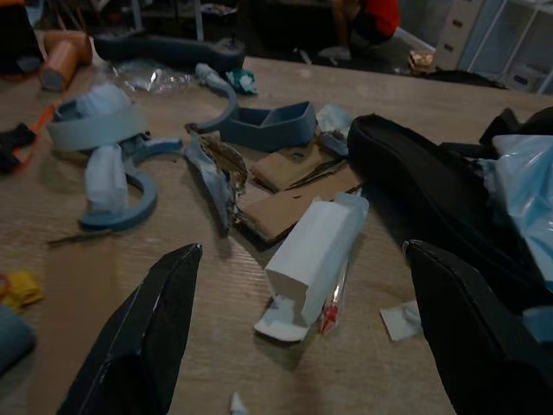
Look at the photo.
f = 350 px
### How far does the camera sit from the white carton box?
A) 10.5 centimetres B) 22.3 centimetres C) 47.6 centimetres
B) 22.3 centimetres

### Grasp planning: width of the white carton box?
A) 2.4 centimetres B) 3.9 centimetres
B) 3.9 centimetres

